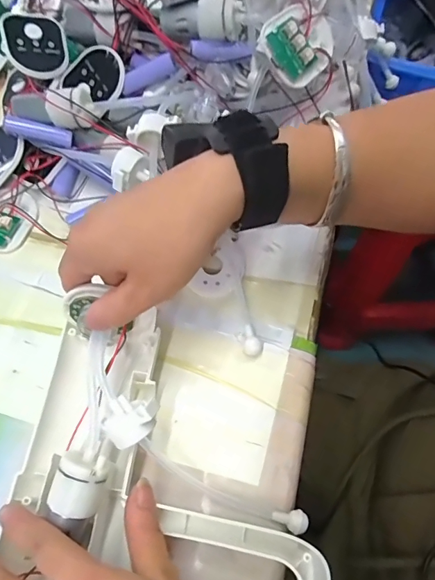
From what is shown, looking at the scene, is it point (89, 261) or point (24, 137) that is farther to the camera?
point (24, 137)

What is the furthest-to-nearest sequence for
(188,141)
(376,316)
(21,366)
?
(376,316), (21,366), (188,141)

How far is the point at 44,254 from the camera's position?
336 millimetres

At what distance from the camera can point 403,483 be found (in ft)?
1.029

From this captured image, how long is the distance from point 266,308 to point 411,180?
0.407 feet

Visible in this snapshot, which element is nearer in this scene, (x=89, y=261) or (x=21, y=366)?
(x=89, y=261)

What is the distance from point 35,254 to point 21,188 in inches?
2.43

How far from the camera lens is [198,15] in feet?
1.157

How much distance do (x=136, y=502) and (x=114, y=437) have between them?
1.48 inches

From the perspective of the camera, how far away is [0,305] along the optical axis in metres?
0.312

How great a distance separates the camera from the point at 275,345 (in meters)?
0.298

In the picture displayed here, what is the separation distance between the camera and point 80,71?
37.7 centimetres

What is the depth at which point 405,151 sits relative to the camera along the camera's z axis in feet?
0.837

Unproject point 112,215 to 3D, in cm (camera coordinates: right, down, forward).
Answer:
(-5.3, -3.6, 21.8)

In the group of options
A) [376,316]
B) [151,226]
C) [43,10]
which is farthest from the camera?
[376,316]

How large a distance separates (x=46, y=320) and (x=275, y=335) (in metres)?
0.168

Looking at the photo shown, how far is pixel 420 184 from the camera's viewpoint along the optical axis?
257 mm

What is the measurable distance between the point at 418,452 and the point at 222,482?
17.3 centimetres

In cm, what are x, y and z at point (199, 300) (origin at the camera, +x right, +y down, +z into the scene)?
(-1.3, 1.0, 31.3)

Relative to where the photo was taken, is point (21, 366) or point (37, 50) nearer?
point (21, 366)

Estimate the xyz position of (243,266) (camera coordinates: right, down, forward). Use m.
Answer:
(0.021, -0.016, 0.332)

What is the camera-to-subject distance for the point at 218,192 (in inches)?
8.46

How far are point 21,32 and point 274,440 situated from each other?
0.381 m
